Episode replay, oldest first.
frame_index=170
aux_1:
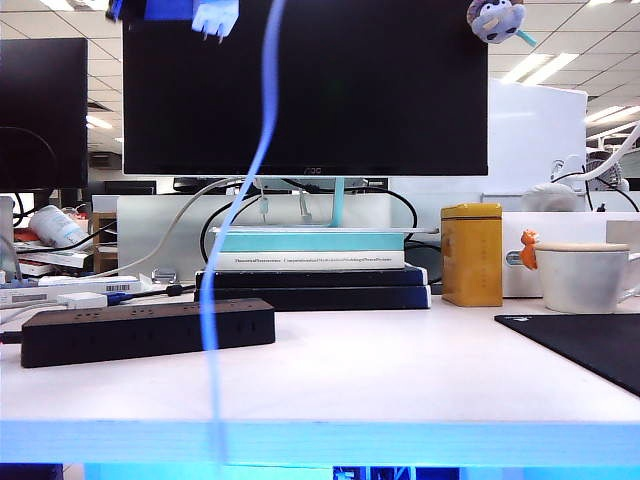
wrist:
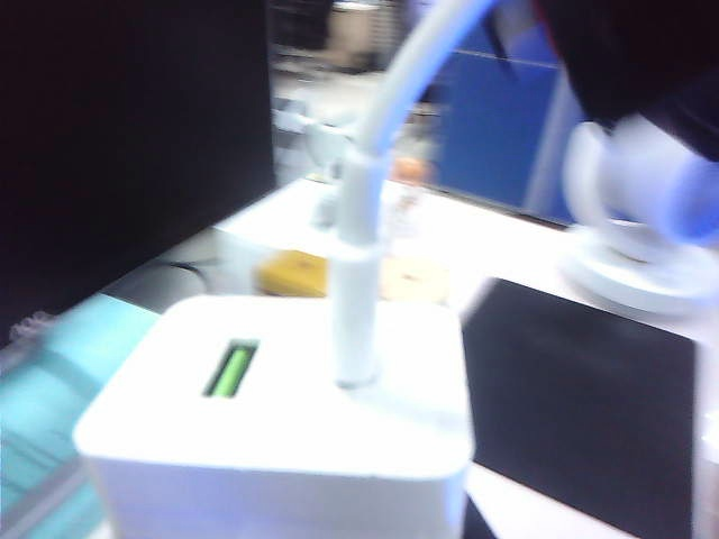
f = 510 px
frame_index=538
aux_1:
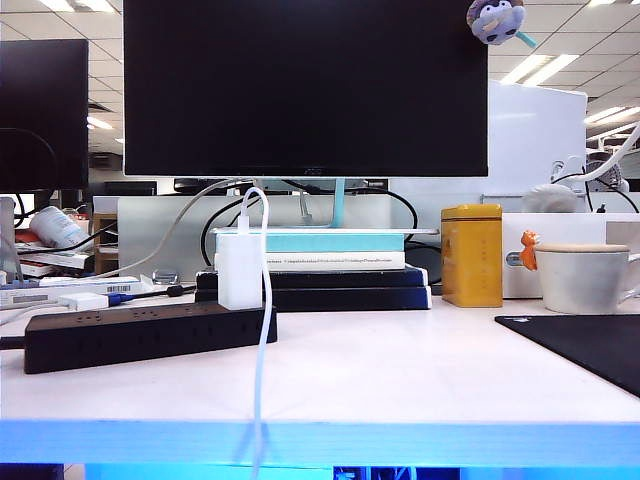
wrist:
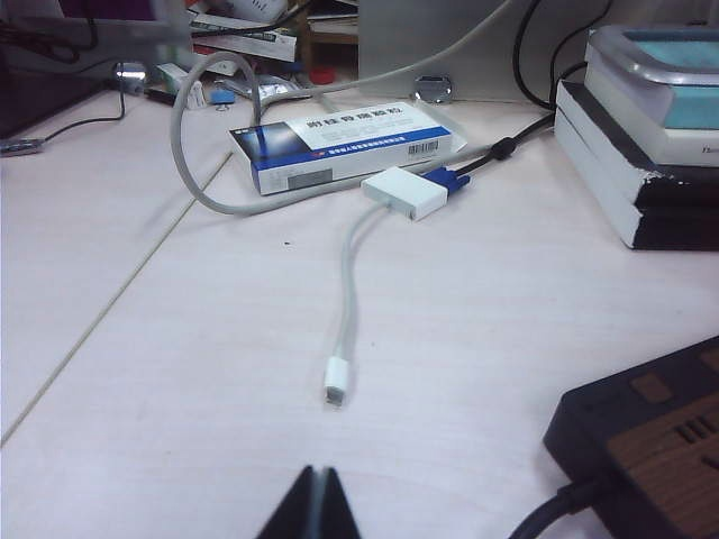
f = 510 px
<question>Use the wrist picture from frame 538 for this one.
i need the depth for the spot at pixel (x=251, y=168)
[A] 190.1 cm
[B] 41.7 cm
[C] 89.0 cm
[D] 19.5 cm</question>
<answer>[B]</answer>
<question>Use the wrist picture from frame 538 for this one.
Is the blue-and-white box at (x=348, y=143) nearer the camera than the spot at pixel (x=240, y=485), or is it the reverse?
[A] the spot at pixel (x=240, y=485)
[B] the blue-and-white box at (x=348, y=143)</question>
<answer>[A]</answer>
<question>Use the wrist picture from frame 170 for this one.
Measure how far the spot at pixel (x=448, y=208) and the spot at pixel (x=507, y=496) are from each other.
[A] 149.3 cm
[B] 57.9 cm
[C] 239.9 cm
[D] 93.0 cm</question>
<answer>[B]</answer>
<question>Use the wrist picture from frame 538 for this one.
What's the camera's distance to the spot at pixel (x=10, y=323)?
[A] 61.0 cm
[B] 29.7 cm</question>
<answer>[B]</answer>
